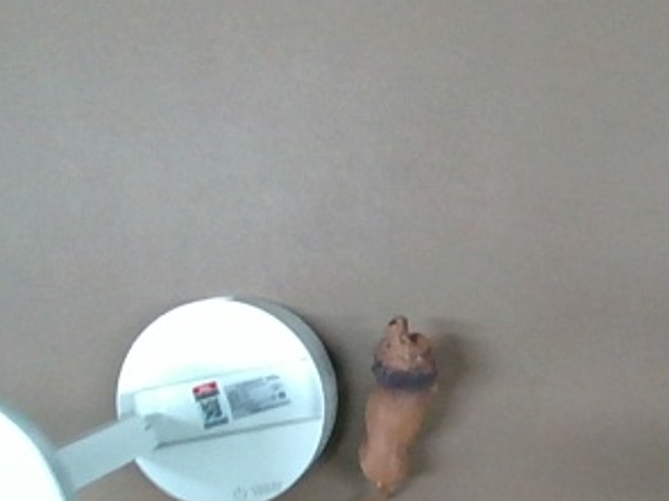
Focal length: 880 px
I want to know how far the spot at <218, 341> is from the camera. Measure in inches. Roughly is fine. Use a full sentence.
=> Measured from the camera, the spot at <218, 341> is 19 in away.
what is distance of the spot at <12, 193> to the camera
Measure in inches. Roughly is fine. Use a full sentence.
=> Looking through the camera, the spot at <12, 193> is about 22 in away.
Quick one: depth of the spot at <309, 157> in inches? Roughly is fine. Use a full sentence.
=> The z-distance from the camera to the spot at <309, 157> is 20 in.
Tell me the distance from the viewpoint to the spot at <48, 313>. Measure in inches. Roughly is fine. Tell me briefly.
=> The camera depth at the spot at <48, 313> is 21 in.
